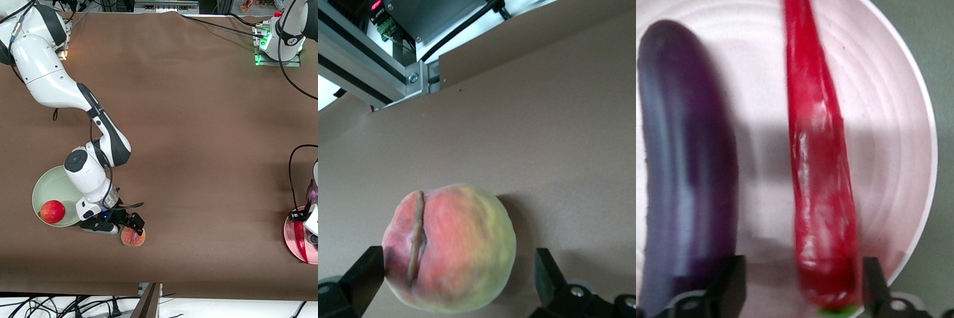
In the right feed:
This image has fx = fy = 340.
**Question:** What distance lies between the pink plate at (892, 105) and the tips of the gripper?
Options: 2cm | 5cm | 9cm
**Answer:** 9cm

**Question:** The eggplant at (685, 184), left or right of the fingertips, and how much?
Options: left: 5cm | right: 5cm
**Answer:** left: 5cm

**Question:** What offset, measured in the gripper's frame, separates the fingertips from the chili at (818, 149)?
Options: right: 1cm, down: 6cm, back: 0cm | right: 1cm, up: 6cm, back: 0cm
**Answer:** right: 1cm, up: 6cm, back: 0cm

